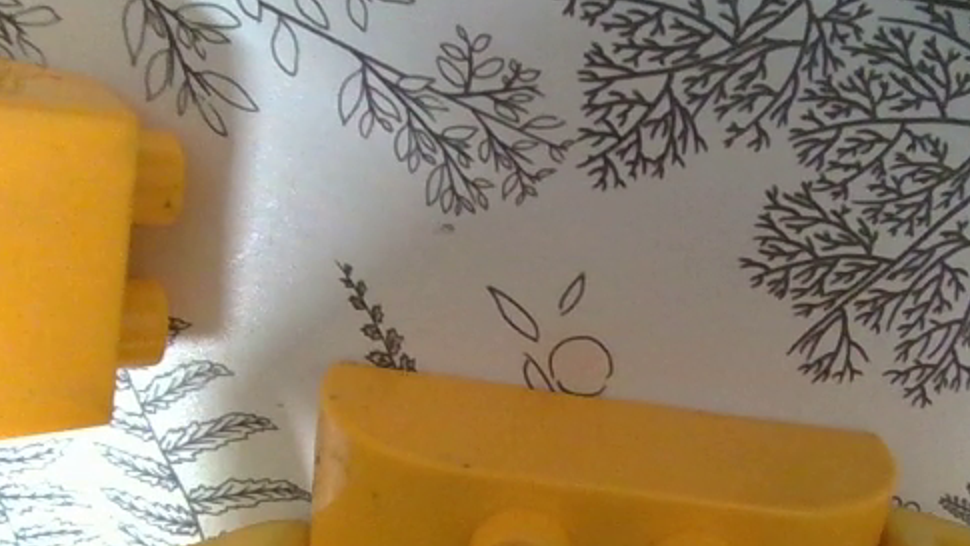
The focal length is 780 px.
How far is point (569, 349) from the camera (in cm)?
8.7
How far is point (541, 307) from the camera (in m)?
0.09
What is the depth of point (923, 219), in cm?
8.3
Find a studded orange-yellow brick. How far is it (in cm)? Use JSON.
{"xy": [45, 171], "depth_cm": 6.5}
